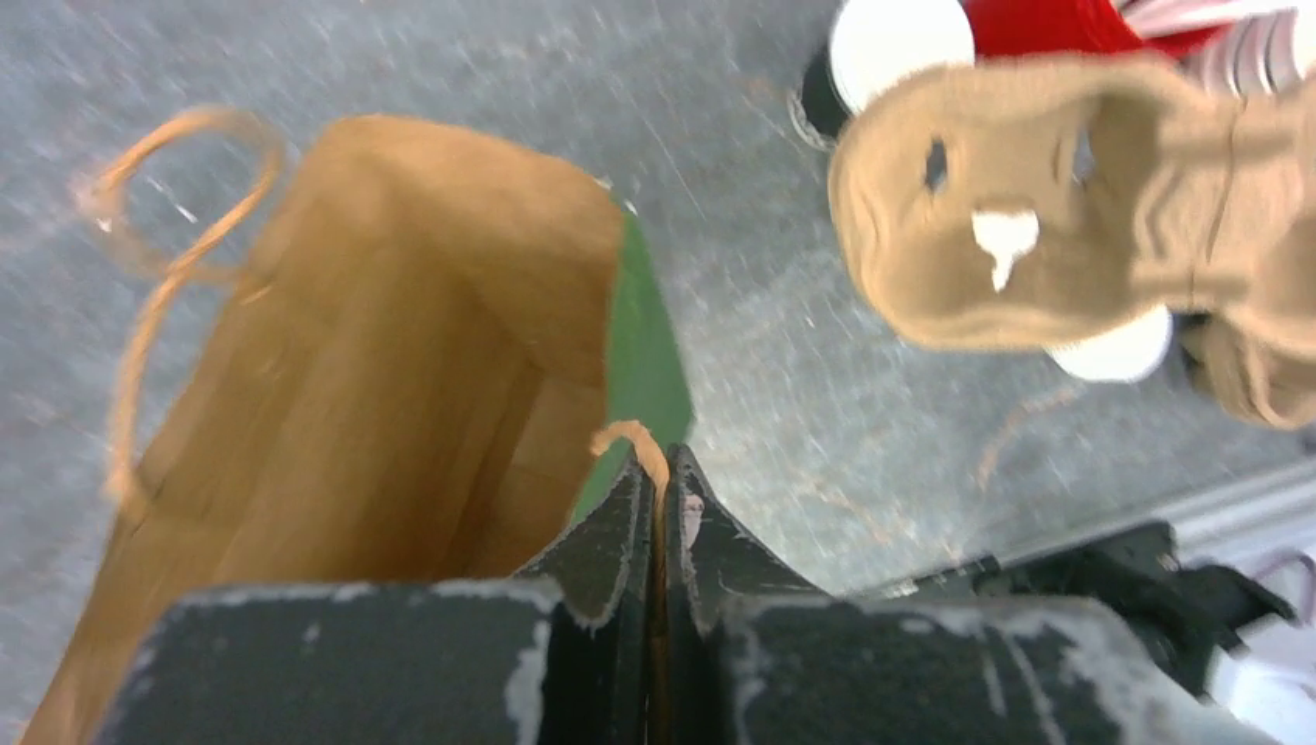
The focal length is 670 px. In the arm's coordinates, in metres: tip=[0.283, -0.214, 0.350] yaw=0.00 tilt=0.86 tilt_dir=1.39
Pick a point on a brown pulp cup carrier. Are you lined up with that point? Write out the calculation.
Brown pulp cup carrier: at (956, 148)
Spot straight below the gripper: (568, 381)
Offset right in the picture ≈ 0.115 m
Offset up in the picture ≈ 0.091 m
Picture right, in the arm's axes = (cos(yaw), sin(yaw)) = (cos(0.00), sin(0.00)) = (1.000, 0.000)
Picture up, in the arm's axes = (-sin(yaw), cos(yaw)) = (0.000, 1.000)
Move = offset right × picture right + offset up × picture up = 0.115 × (1.000, 0.000) + 0.091 × (0.000, 1.000) = (0.115, 0.091) m
New position = tip + move = (0.283, -0.214) + (0.115, 0.091) = (0.398, -0.123) m
Length of the move = √(0.115² + 0.091²) = 0.147 m
Lined up (within 0.02 m)? 0.147 ≥ 0.02, so no
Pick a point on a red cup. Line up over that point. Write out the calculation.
Red cup: at (1085, 31)
Spot straight below the gripper: (568, 381)
Offset right in the picture ≈ 0.300 m
Offset up in the picture ≈ 0.211 m
Picture right, in the arm's axes = (cos(yaw), sin(yaw)) = (cos(0.00), sin(0.00)) = (1.000, 0.000)
Picture up, in the arm's axes = (-sin(yaw), cos(yaw)) = (0.000, 1.000)
Move = offset right × picture right + offset up × picture up = 0.300 × (1.000, 0.000) + 0.211 × (0.000, 1.000) = (0.300, 0.211) m
New position = tip + move = (0.283, -0.214) + (0.300, 0.211) = (0.583, -0.003) m
Length of the move = √(0.300² + 0.211²) = 0.367 m
Lined up before the move (within 0.02 m)? 0.367 ≥ 0.02, so no
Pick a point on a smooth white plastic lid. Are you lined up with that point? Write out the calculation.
Smooth white plastic lid: at (897, 38)
Spot straight below the gripper: (568, 381)
Offset right in the picture ≈ 0.186 m
Offset up in the picture ≈ 0.204 m
Picture right, in the arm's axes = (cos(yaw), sin(yaw)) = (cos(0.00), sin(0.00)) = (1.000, 0.000)
Picture up, in the arm's axes = (-sin(yaw), cos(yaw)) = (0.000, 1.000)
Move = offset right × picture right + offset up × picture up = 0.186 × (1.000, 0.000) + 0.204 × (0.000, 1.000) = (0.186, 0.204) m
New position = tip + move = (0.283, -0.214) + (0.186, 0.204) = (0.469, -0.010) m
Length of the move = √(0.186² + 0.204²) = 0.276 m
Lined up (within 0.02 m)? 0.276 ≥ 0.02, so no
